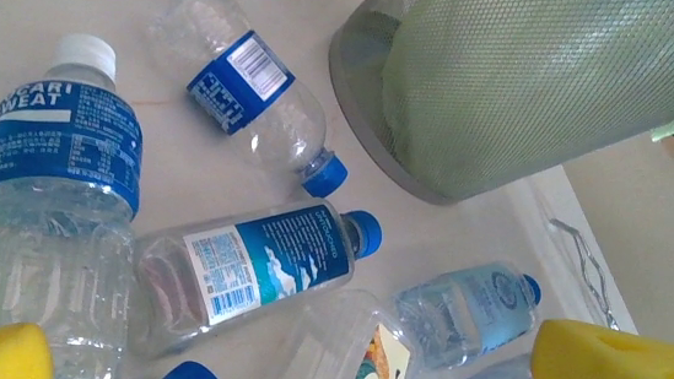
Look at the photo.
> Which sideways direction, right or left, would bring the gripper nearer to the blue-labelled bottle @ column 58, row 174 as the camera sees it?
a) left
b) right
a) left
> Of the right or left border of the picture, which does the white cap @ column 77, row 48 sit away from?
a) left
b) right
b) right
